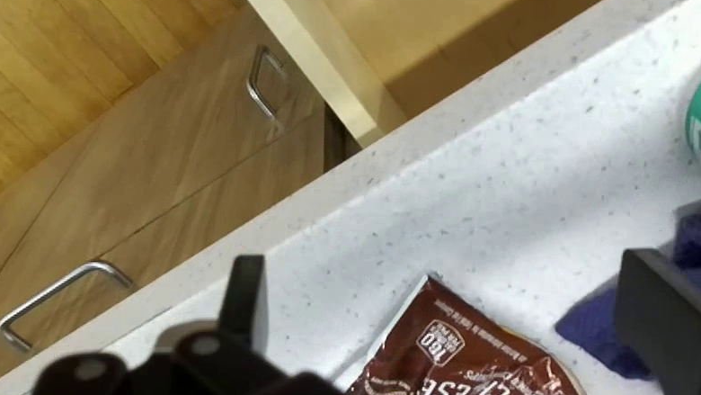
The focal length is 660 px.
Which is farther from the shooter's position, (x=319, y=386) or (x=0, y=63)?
(x=0, y=63)

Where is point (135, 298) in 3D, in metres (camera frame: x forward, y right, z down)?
(0.316, -0.105, 0.049)

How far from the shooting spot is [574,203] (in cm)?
25.8

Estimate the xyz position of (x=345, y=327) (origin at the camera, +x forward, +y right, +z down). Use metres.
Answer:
(0.284, -0.002, 0.056)

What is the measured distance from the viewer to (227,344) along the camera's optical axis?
0.378 ft

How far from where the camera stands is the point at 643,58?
23.2 centimetres

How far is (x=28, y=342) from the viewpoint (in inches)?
18.17

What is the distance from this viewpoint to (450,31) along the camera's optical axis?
0.37 meters

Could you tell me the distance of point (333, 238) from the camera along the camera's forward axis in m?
0.26

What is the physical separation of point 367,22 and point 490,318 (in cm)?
17.5

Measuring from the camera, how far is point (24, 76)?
1113mm

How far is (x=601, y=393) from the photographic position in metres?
0.30

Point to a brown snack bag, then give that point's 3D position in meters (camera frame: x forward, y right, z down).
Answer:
(458,336), at (0.285, 0.046, 0.060)

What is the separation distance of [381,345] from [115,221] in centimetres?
36.1

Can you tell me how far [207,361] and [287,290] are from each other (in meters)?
0.17

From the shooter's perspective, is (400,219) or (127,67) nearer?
(400,219)

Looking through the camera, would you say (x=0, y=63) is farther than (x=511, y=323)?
Yes
